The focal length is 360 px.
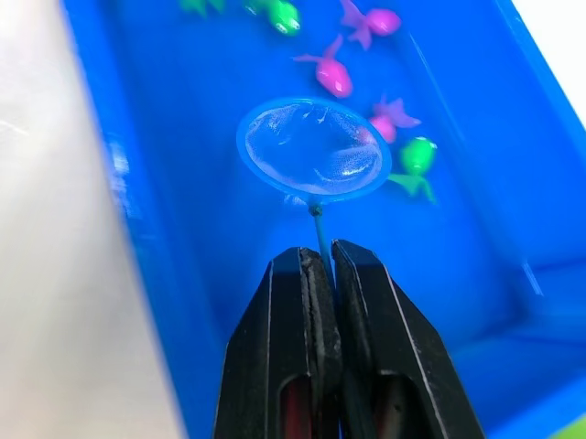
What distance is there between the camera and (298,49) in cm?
21.7

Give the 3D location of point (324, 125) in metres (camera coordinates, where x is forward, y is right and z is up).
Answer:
(0.178, 0.016, 0.046)

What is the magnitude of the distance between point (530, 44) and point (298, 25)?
127 mm

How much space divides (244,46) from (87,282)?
156 millimetres

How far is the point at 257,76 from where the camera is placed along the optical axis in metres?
0.21

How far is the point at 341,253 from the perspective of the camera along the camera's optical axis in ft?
0.27

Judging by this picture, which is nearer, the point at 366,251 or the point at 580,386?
the point at 366,251

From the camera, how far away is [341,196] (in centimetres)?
15.9

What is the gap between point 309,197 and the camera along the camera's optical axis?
0.16 metres

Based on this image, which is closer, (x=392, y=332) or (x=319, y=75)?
(x=392, y=332)

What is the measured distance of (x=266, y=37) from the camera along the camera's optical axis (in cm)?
21.5

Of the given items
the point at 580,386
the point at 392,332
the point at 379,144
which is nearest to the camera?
the point at 392,332

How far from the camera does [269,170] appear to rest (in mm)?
159

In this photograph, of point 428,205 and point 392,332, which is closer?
point 392,332

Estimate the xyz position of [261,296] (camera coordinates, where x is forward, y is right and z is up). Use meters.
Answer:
(0.069, -0.006, -0.015)

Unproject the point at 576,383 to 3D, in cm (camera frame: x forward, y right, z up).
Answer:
(12.6, 10.1, -5.9)

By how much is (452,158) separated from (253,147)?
0.13 m

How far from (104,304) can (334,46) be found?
0.20 metres

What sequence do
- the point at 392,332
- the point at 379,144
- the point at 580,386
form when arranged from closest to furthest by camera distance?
the point at 392,332 < the point at 580,386 < the point at 379,144

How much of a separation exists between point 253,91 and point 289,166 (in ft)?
0.23

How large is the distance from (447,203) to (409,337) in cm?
17.3

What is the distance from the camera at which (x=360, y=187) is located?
6.33 inches

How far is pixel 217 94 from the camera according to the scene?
0.20m
